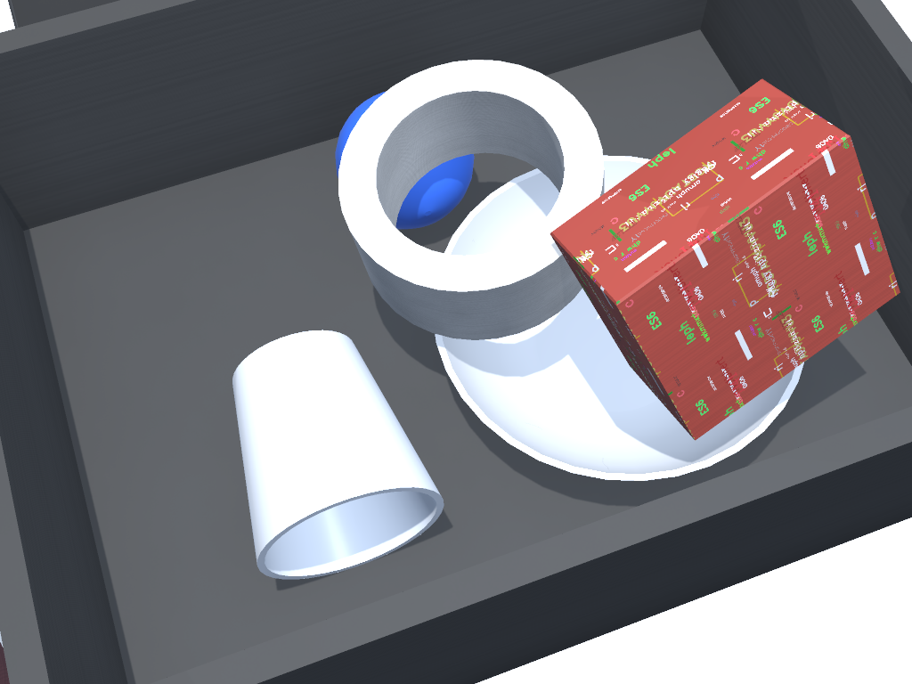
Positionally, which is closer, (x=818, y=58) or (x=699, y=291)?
(x=699, y=291)

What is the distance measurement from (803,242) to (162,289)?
0.31 meters

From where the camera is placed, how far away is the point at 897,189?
50.9cm

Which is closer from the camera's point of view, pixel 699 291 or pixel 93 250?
pixel 699 291

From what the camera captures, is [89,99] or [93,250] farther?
[93,250]

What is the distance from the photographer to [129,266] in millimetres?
576

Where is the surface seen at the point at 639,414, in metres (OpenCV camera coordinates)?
(0.084, 0.033, 0.530)

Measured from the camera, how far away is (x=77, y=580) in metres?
0.45

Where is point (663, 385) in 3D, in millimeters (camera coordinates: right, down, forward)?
(77, 16, 432)

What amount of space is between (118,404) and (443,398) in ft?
0.50

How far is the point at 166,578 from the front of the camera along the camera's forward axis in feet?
1.64

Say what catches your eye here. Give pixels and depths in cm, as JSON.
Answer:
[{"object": "cup", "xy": [325, 460], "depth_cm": 44.4}]

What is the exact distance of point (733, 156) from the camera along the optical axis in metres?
0.42

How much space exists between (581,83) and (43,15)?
0.988 ft

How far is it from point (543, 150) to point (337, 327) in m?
0.14

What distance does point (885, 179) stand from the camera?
0.52 meters

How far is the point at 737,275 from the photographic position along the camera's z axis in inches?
16.36

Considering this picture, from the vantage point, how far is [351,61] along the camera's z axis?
567mm
